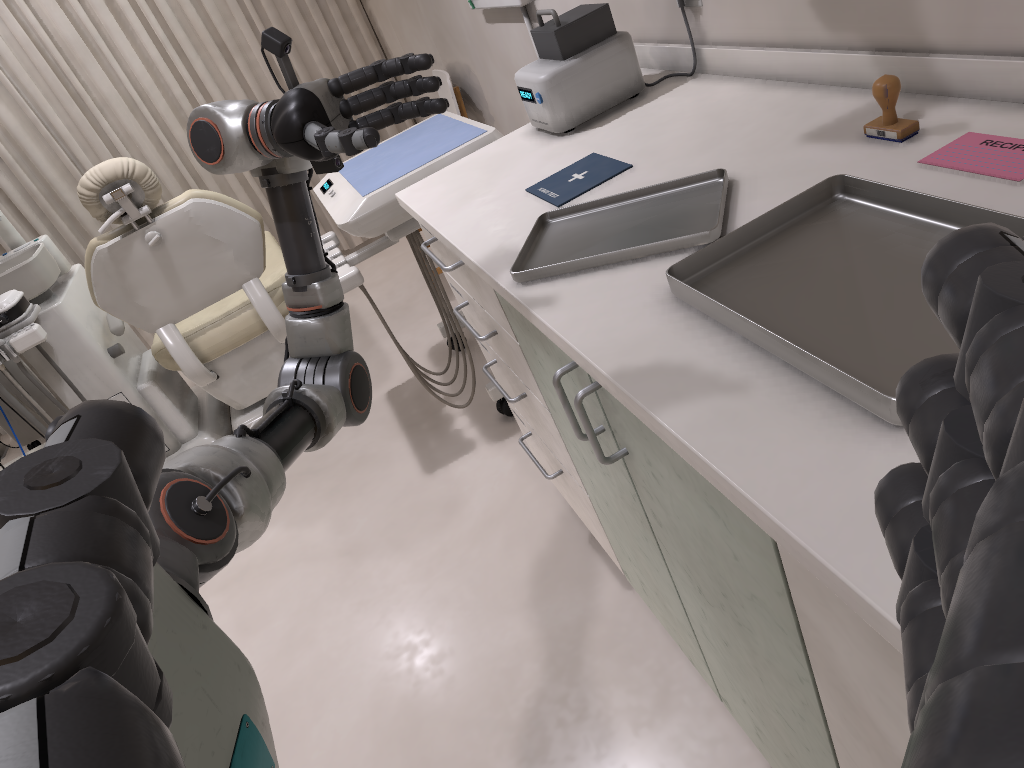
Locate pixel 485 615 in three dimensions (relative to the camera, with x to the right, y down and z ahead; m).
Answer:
(-0.063, 0.554, 1.790)

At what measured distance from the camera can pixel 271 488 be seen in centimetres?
75.3

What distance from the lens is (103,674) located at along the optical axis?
0.081 meters

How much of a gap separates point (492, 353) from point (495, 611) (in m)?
0.626

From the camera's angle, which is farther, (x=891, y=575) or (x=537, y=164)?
(x=537, y=164)

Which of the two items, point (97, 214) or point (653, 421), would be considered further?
point (97, 214)

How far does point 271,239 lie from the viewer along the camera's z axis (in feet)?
10.823

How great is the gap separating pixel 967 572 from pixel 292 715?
77.06 inches

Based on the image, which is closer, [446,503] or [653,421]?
[653,421]

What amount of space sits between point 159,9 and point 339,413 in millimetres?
3499

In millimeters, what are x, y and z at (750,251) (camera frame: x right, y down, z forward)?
(269, -149, 843)

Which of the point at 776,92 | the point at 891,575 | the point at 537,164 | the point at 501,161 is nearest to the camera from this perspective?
the point at 891,575

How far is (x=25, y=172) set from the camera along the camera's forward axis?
11.894ft

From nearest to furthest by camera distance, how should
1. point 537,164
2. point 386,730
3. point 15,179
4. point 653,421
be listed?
point 653,421 < point 537,164 < point 386,730 < point 15,179

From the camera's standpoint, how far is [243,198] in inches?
157.49

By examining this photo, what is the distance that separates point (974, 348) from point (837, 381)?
0.547m

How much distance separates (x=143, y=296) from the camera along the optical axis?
8.337 feet

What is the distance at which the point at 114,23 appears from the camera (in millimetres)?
3499

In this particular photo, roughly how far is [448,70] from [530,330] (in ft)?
7.775

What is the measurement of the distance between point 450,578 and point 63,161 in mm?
3089

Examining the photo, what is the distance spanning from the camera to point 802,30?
3.799ft

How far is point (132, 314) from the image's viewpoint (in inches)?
101.91

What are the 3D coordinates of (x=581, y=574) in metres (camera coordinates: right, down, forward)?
(0.165, 0.453, 1.778)
